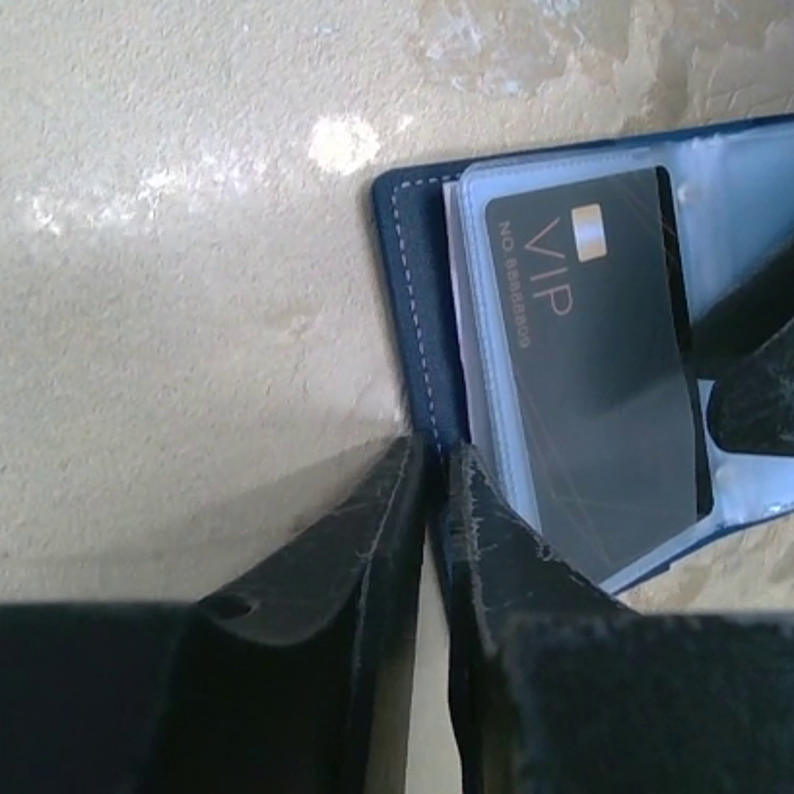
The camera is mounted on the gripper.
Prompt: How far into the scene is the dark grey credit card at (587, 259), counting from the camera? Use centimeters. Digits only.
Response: 16.0

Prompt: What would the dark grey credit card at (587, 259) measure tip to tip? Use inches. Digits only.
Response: 3.3

